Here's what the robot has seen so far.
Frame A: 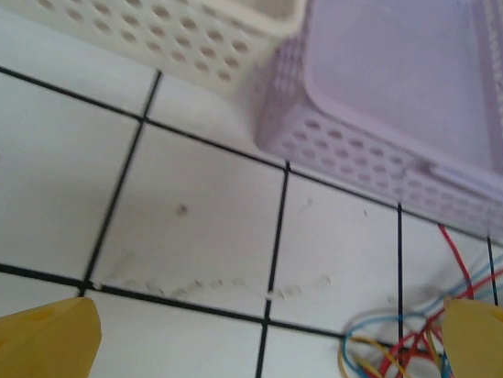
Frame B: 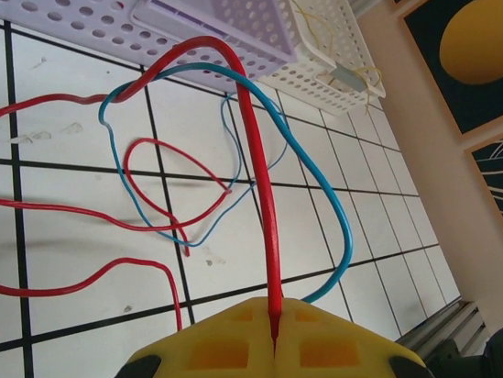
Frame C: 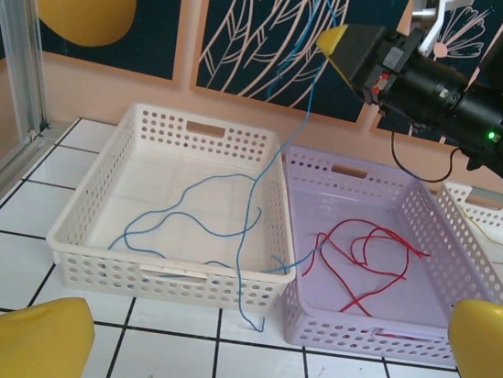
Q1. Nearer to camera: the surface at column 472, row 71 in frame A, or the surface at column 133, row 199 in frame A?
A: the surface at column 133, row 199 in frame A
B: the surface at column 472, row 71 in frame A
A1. A

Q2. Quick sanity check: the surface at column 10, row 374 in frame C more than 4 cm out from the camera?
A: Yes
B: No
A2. A

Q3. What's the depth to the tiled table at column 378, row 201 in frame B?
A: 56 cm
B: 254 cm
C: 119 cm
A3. A

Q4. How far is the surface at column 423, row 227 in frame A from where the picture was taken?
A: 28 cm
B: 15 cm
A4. A

